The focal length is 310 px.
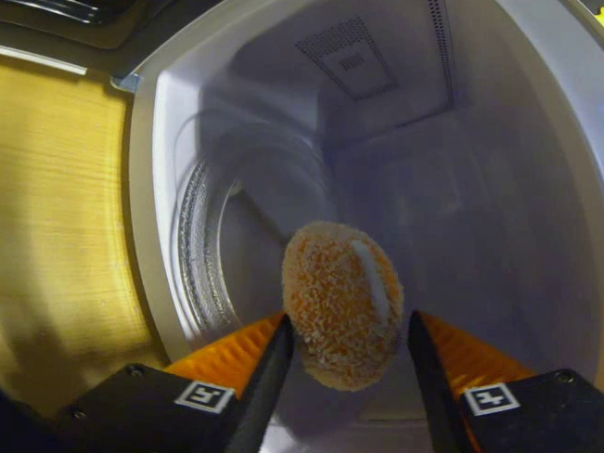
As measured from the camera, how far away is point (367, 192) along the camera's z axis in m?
0.405

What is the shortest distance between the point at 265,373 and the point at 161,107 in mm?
155

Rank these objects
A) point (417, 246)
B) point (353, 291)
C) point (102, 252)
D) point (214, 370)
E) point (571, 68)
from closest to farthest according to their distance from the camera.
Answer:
point (571, 68) < point (214, 370) < point (353, 291) < point (102, 252) < point (417, 246)

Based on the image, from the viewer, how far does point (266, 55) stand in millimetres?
153

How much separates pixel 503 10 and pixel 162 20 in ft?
0.516

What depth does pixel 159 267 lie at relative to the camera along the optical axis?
0.136m

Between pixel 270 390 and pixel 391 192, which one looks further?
pixel 391 192

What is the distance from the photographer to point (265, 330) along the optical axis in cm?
12.9

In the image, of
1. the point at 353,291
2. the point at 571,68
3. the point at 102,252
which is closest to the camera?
the point at 571,68

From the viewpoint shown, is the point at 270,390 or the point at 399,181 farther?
the point at 399,181

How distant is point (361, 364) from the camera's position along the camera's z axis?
11.7 centimetres

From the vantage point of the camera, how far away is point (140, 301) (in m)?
0.157

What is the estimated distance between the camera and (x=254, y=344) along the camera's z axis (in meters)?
0.117

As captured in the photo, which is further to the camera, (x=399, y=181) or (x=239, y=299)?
(x=399, y=181)

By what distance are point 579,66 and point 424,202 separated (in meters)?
0.328

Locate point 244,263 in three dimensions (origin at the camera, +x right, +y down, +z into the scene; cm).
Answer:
(-3.4, 2.5, 17.2)

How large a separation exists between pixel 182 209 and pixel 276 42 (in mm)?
118

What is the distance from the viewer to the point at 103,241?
0.145 m

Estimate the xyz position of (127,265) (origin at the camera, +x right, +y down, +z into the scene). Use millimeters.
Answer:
(-106, 30, 157)

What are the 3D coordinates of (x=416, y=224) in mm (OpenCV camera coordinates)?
(151, -1, 374)

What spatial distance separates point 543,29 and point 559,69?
0.061ft

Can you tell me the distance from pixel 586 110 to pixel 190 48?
17.8 cm

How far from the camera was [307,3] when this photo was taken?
4.26 inches
